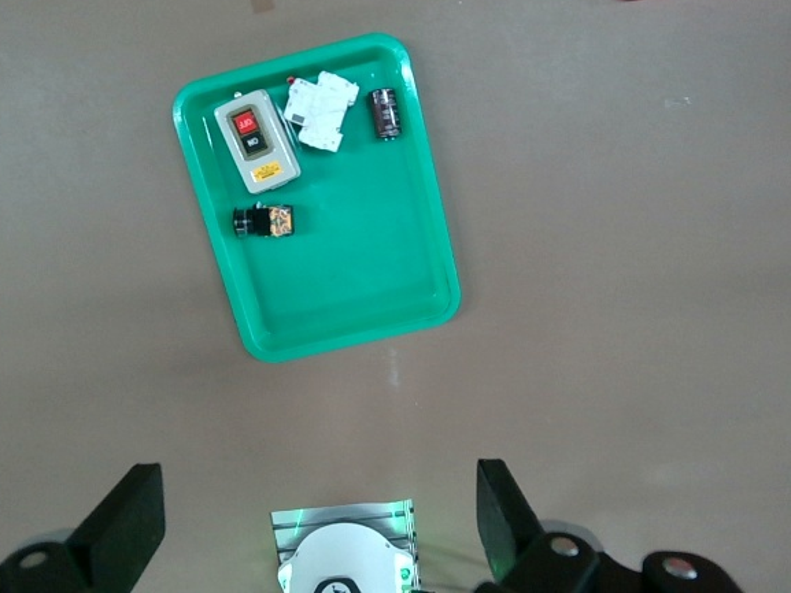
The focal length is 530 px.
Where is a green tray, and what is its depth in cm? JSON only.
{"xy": [362, 271], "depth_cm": 63.7}
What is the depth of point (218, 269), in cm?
64.0
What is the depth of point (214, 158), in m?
0.604
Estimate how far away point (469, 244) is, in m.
0.630
